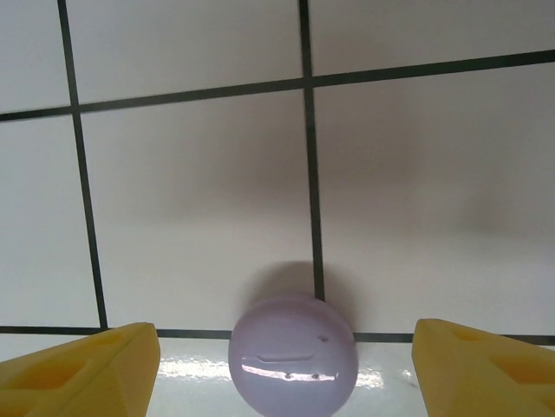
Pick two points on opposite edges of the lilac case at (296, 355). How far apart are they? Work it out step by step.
Actual size ~ 4.9 cm
Opposite edges: (228, 355), (357, 355)
Size in pixels = 357 - 228 = 129 px
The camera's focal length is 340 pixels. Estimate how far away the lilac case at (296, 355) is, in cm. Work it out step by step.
Distance = focal length * actual size / size in pixels = 340 * 4.9 / 129 = 12.9 cm
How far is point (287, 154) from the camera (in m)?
0.132
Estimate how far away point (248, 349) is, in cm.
12.8
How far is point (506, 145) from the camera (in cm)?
11.9
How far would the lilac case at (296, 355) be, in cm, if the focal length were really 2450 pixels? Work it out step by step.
Distance = focal length * actual size / size in pixels = 2450 * 4.9 / 129 = 93.1 cm
